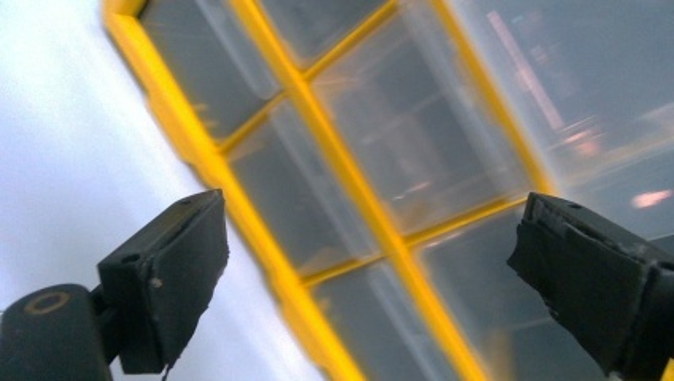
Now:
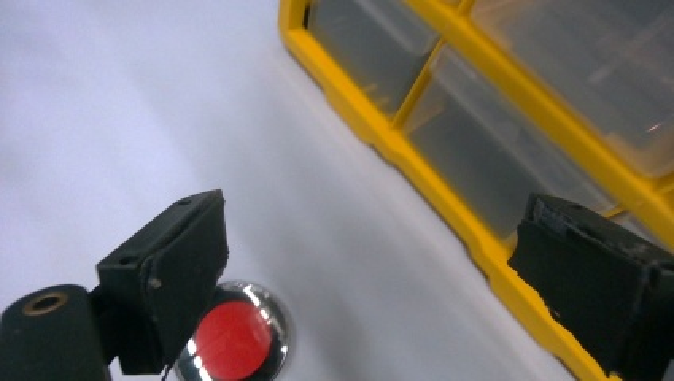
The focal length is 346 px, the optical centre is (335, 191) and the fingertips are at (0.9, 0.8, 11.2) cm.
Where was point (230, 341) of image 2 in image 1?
out of view
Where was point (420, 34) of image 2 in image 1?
[266, 80]
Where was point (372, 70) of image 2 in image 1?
[209, 92]
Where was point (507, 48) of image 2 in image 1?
[332, 119]
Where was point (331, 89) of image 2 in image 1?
[156, 96]
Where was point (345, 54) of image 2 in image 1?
[181, 66]
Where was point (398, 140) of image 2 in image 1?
[219, 166]
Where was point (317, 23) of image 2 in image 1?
[154, 20]
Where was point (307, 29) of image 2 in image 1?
[141, 22]
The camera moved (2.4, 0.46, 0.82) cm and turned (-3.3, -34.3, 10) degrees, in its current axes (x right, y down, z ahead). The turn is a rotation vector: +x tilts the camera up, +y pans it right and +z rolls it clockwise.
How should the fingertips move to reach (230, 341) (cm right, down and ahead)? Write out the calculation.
Same point in image 1: out of view, so can't triangulate
Estimated depth ≈ 18.6 cm
Right of the camera = (x - centre x) * depth / focal length = (230 - 335) * 18.6 / 346 = -5.6 cm
Down from the camera = (y - centre y) * depth / focal length = (341 - 191) * 18.6 / 346 = 8.1 cm
Offset = (right, down, depth) - fingertips = (-5.6, 8.1, 18.6) - (0.9, 0.8, 11.2) = (-6.5, 7.3, 7.4) cm
Between the fingers? no
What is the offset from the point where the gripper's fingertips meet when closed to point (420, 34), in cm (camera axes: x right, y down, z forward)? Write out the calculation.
Same point in image 1: (266, 80)
Lens distortion: small
Corrected for the turn = (266, 80) rotated by (3.3, 34.3, -10) degrees = (459, 47)
Shift in x = 459 - 420 = 39 px
Pixels from centre = 459 - 335 = 124 px
Depth = (focal length * move right - pixels from centre * move ahead) / shift = (346 * 2.4 - 124 * 0.82) / 39 = (830.4 - 101.68) / 39 = 728.72 / 39 = 18.7 cm
Right of the camera = (x - centre x) * depth / focal length = (420 - 335) * 18.7 / 346 = 4.6 cm
Down from the camera = (y - centre y) * depth / focal length = (34 - 191) * 18.7 / 346 = -8.5 cm
Offset = (right, down, depth) - fingertips = (4.6, -8.5, 18.7) - (0.9, 0.8, 11.2) = (3.7, -9.3, 7.5) cm
Between the fingers? no
